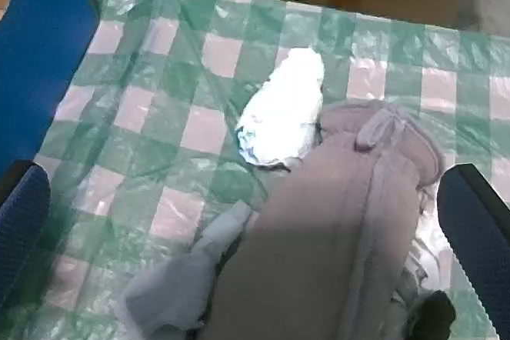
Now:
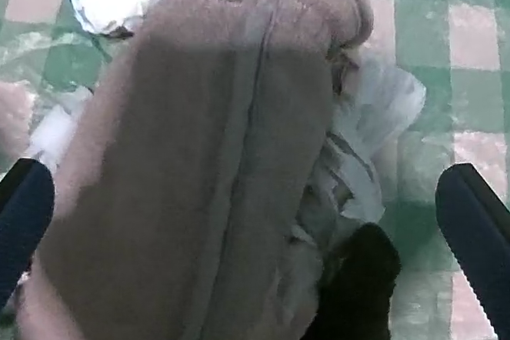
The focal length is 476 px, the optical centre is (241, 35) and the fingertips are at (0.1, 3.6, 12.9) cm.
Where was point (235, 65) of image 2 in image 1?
[368, 193]
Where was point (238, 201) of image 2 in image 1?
[368, 271]
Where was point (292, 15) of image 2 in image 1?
[400, 165]
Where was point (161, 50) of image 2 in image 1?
[320, 181]
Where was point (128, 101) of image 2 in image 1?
[296, 211]
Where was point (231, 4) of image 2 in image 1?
[363, 156]
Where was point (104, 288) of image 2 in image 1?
[274, 323]
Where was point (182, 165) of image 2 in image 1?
[331, 250]
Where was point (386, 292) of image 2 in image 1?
[445, 336]
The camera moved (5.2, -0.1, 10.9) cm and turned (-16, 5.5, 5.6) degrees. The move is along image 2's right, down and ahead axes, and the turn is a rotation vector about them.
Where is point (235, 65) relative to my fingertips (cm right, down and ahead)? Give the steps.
In image 1: (368, 193)
Lens distortion: too large to triangulate
Estimated depth ≈ 16.3 cm
Right of the camera = (x − centre x) × depth ÷ focal length = (235 − 241) × 16.3 ÷ 476 = -0.2 cm
Down from the camera = (y − centre y) × depth ÷ focal length = (65 − 35) × 16.3 ÷ 476 = 1.0 cm
Offset = (right, down, depth) − fingertips = (-0.2, 1.0, 16.3) − (0.1, 3.6, 12.9) = (-0.3, -2.6, 3.4) cm
Is that point where the fingertips would close? no
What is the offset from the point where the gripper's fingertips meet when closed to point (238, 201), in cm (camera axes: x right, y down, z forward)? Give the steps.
In image 1: (368, 271)
Lens distortion: too large to triangulate
Estimated depth ≈ 13.8 cm
Right of the camera ≈ -0.1 cm
Down from the camera ≈ 5.0 cm
Offset = (right, down, depth) − fingertips = (-0.1, 5.0, 13.8) − (0.1, 3.6, 12.9) = (-0.2, 1.4, 0.9) cm
Is that point where the fingertips would close? maybe
